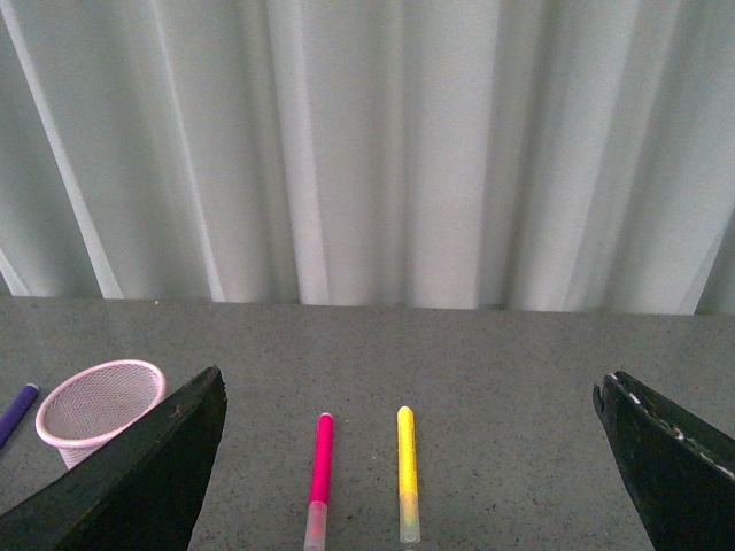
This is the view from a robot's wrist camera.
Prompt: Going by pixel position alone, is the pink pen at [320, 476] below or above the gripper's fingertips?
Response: Below.

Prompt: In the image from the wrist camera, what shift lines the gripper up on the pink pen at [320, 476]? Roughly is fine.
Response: Left by 5 centimeters, down by 27 centimeters.

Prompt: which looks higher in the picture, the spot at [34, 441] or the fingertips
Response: The fingertips.

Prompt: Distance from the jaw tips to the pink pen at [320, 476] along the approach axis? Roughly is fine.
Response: 18 centimeters.

